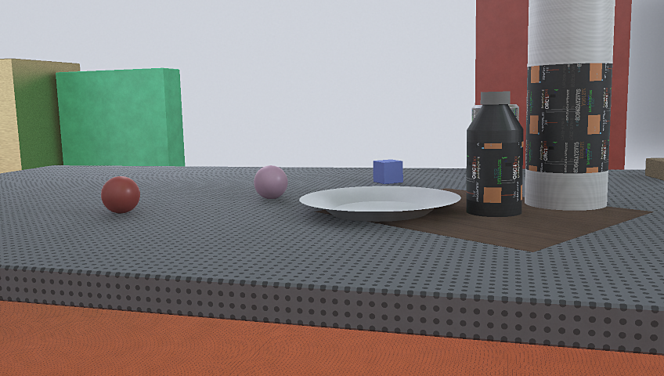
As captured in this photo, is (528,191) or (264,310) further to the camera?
(528,191)

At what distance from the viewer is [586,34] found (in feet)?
2.08

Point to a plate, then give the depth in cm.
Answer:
(380, 202), 71.6 cm

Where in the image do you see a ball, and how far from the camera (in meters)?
(270,182), 0.764 meters

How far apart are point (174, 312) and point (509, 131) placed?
37.2cm

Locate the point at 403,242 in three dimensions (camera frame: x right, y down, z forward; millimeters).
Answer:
(62, 47, 533)

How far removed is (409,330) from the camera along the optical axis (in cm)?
40.0

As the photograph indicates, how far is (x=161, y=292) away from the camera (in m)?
0.45

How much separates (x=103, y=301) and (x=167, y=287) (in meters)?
0.06

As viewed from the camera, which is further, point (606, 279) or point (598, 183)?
point (598, 183)

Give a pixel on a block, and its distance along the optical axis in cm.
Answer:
(387, 171), 89.9 cm

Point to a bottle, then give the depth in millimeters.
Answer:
[494, 159], 625 millimeters

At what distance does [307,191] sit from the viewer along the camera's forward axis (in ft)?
2.78

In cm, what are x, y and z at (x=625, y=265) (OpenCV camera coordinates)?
(21.2, 5.6, 44.4)

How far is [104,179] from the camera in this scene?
103.7 cm

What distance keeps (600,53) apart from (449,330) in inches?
15.55

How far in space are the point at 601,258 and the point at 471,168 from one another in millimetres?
200

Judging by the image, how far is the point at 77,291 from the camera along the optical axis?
18.48 inches

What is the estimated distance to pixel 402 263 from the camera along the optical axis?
1.524 ft

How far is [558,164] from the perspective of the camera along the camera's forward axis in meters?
0.66
